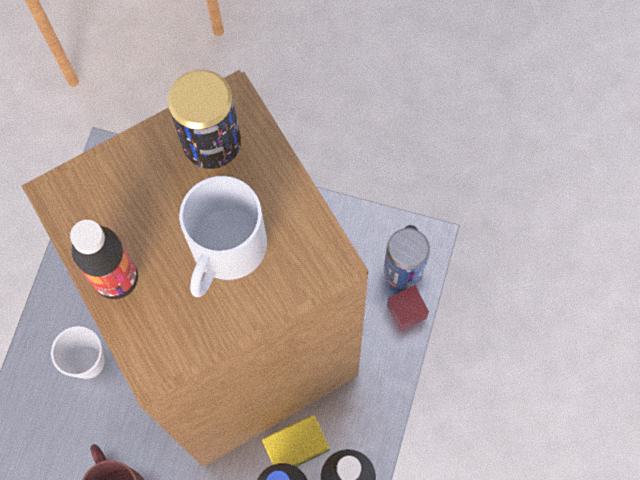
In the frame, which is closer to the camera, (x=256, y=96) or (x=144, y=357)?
(x=144, y=357)

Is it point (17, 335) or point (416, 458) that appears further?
point (416, 458)

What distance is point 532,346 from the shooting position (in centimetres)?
256.3

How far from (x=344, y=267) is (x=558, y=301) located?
4.848 ft

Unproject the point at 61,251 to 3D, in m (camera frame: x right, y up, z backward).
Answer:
(-0.281, -0.013, -1.226)

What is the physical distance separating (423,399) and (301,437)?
0.862 m

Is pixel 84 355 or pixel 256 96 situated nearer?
pixel 256 96

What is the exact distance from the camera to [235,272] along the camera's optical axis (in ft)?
3.908

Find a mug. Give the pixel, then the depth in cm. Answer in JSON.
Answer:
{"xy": [222, 228], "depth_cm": 122.7}

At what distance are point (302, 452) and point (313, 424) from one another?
4.5 cm

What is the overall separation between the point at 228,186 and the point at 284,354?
26.1cm

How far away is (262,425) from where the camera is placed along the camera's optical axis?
1.688 metres

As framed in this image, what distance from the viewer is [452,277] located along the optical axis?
261.4cm

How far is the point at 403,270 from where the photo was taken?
1702mm

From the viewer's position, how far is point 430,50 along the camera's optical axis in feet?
9.157

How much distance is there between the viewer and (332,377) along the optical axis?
165.1 centimetres

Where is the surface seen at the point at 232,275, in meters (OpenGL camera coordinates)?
(-0.093, -0.038, -1.199)

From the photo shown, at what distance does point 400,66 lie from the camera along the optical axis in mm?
2779

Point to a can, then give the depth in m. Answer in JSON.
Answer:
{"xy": [406, 258], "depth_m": 1.696}
